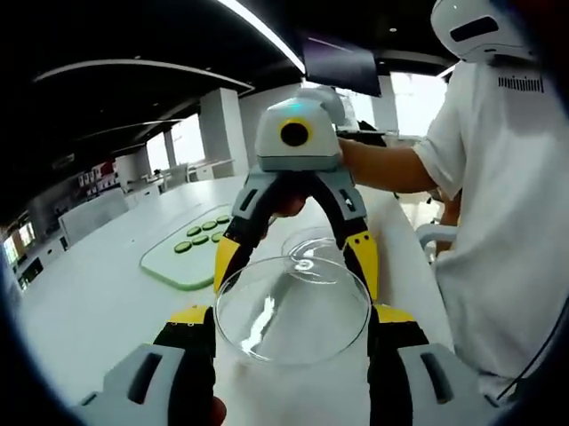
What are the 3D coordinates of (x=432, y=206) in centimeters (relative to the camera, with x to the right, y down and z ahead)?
(200.2, -13.9, 209.8)

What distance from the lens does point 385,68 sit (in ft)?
9.985

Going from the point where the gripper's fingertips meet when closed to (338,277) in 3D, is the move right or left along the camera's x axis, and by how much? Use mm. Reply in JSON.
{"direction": "right", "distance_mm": 41}

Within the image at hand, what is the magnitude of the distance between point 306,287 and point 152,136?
300.36 inches

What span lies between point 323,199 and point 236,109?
498.4cm

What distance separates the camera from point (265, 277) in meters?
0.155

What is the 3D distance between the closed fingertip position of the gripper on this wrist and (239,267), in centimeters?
4.8

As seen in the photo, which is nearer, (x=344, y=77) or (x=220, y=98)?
(x=344, y=77)

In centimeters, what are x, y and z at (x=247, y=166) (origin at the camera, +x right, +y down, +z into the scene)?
(-109.7, -127.7, 462.3)

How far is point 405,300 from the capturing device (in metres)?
0.140

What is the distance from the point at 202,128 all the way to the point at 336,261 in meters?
5.013

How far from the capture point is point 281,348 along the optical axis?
10.3cm

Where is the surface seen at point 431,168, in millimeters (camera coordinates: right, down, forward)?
(238, -81, 244)

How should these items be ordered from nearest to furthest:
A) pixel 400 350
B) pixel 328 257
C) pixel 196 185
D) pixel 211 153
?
1. pixel 400 350
2. pixel 328 257
3. pixel 196 185
4. pixel 211 153

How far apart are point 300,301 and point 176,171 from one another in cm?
285.2

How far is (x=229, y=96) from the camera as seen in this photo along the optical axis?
381.5cm

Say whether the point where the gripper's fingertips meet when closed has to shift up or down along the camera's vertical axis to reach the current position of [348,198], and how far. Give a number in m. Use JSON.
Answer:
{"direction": "up", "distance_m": 0.067}

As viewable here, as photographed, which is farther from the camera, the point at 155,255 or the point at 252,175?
the point at 155,255

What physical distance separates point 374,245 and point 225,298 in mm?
121

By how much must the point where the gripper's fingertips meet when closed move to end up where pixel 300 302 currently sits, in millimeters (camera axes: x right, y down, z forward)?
(10, 20, 19)

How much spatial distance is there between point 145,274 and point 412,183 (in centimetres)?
46.9

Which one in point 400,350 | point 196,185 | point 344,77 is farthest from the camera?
point 196,185

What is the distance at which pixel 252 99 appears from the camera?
15.022 ft

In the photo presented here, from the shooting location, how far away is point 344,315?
4.62 inches

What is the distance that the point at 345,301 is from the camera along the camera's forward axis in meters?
0.128

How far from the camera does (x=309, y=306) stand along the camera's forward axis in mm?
137

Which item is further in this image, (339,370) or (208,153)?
(208,153)
